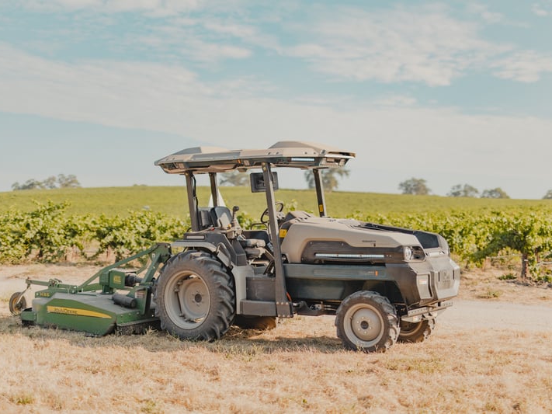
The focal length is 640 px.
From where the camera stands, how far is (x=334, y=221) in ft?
28.2

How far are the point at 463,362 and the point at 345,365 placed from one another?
1.31 metres

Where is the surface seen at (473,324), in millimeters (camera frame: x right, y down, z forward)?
(3212, 1910, 10490)

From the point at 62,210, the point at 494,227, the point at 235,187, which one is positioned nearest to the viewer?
the point at 494,227

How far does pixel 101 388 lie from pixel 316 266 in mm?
3044

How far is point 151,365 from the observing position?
7130 mm

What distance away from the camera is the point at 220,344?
831cm

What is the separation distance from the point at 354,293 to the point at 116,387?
304 cm

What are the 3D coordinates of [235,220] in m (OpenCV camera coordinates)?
(-0.58, 0.20, 9.29)

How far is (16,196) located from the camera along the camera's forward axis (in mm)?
58014

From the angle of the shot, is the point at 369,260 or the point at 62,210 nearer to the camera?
the point at 369,260

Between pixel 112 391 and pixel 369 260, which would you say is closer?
pixel 112 391

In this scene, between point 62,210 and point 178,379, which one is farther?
point 62,210

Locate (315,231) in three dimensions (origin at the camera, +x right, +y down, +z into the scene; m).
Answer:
(0.50, 0.31, 8.20)

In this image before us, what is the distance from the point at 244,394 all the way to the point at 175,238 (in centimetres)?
1496

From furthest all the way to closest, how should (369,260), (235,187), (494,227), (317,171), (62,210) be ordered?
(235,187) > (62,210) > (494,227) > (317,171) > (369,260)

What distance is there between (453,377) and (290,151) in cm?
330

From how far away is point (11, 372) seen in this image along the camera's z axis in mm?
6873

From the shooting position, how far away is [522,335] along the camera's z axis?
8.94m

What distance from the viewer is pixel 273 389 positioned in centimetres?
624

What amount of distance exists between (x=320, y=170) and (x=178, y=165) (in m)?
2.04

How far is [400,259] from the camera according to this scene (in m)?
7.62

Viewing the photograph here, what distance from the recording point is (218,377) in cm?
671
